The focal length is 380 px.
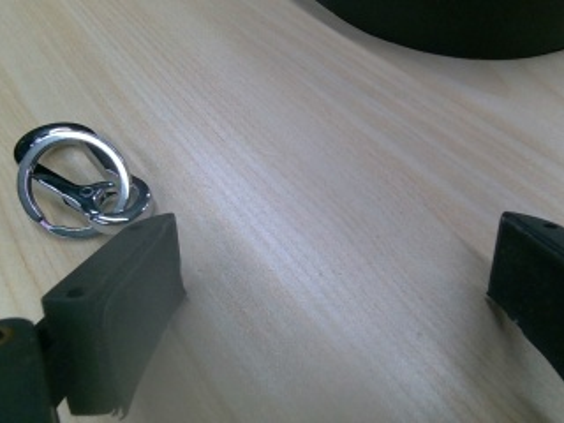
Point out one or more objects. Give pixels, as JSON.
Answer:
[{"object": "rings", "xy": [74, 189]}]

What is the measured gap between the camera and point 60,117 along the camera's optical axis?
135mm

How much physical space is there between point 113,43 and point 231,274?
10.9 cm

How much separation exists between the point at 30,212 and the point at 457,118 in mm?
135

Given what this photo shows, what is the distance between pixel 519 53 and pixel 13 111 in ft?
0.594

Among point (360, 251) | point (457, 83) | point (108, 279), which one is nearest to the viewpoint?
point (108, 279)

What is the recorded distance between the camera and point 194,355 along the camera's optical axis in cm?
9.5

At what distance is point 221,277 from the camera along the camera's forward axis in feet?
0.341

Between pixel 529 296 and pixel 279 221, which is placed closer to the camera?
pixel 529 296

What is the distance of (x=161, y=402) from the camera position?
90mm

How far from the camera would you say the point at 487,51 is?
0.135 metres

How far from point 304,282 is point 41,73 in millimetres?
126

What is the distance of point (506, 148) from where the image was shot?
12.0 centimetres

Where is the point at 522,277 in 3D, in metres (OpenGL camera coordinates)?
(0.049, -0.014, -0.075)

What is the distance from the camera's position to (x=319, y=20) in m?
0.154

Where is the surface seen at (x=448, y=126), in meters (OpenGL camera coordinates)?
(0.056, 0.029, -0.125)

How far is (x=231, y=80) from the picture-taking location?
0.140m

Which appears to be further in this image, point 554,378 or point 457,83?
point 457,83
